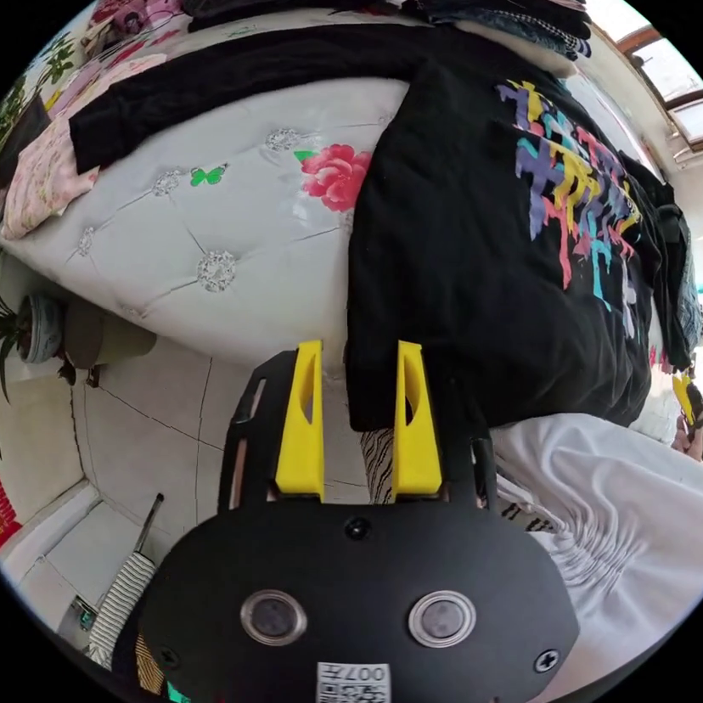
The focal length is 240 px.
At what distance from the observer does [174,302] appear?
0.613ft

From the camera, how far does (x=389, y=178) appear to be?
18.9cm

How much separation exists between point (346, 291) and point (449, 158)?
0.185 m

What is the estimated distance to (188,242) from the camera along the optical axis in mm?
180

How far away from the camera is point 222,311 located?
192 mm

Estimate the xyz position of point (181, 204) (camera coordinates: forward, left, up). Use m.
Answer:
(0.176, 0.174, 0.145)

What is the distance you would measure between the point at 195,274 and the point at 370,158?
0.688 feet

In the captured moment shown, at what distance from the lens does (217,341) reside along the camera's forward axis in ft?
0.670

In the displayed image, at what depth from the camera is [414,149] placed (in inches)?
7.35

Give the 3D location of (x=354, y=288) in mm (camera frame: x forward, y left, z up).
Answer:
(190, -2, 52)

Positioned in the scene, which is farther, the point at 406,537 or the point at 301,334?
the point at 301,334

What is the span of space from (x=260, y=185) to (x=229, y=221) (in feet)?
0.152

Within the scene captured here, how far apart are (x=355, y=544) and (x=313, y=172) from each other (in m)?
0.268

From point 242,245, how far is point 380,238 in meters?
0.122

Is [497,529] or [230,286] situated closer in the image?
[497,529]

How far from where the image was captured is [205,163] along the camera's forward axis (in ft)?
0.583

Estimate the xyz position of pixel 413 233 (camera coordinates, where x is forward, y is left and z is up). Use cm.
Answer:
(18.5, -5.2, 10.1)

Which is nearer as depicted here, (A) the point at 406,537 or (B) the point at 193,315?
(A) the point at 406,537

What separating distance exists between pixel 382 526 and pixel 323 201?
0.774ft

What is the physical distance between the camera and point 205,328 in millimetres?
197

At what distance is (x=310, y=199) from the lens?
19.4 cm
